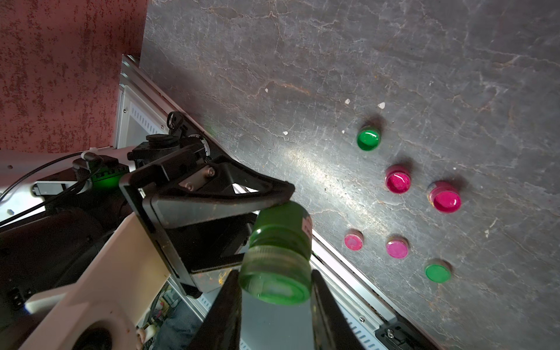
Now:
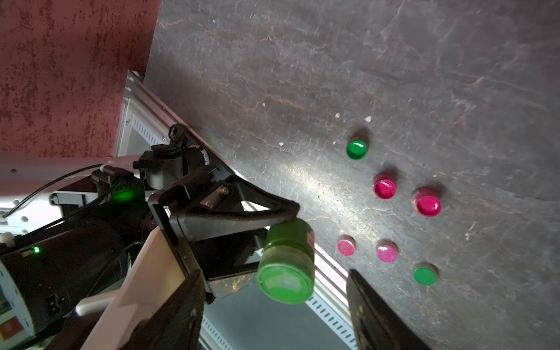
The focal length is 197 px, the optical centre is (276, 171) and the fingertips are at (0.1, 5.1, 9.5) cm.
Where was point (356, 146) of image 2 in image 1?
[367, 136]
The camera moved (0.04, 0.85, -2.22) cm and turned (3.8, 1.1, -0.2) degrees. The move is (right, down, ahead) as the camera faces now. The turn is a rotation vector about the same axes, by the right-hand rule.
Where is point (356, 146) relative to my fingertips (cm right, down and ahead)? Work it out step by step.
Match in image 1: (367, 136)
Lens distortion: small
Without the rotation = (367, 136) rotated by (-3.8, -1.1, 0.2) degrees = (362, 150)
Shift in x = 362 - 356 = 6 px, too small to triangulate
Depth by eye ≈ 30.5 cm
Right of the camera ≈ 12.4 cm
Down from the camera ≈ -3.6 cm
From the fingertips = (right, down, depth) - fingertips = (12.4, -3.6, 30.5) - (0.1, 5.1, 9.5) = (12.3, -8.7, 21.0) cm
Would the fingertips close on that exact spot? no
